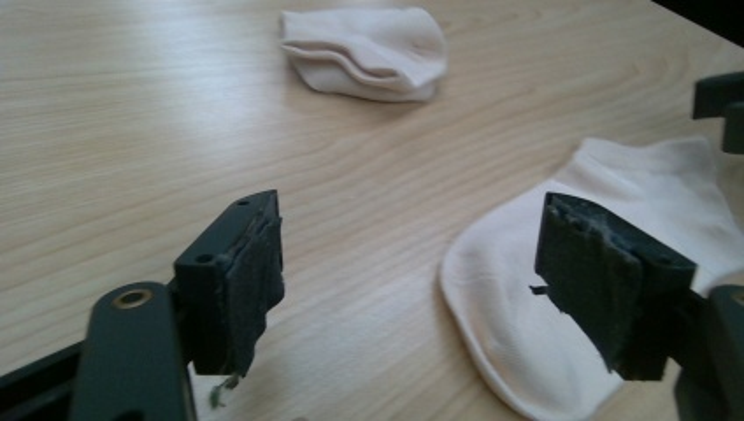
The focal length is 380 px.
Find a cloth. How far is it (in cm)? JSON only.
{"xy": [365, 53], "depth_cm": 20.2}
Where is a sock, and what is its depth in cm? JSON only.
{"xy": [650, 181], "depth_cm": 20.7}
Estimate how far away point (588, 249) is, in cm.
8.0
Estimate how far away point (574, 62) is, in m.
0.303
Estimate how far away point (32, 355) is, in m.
0.106
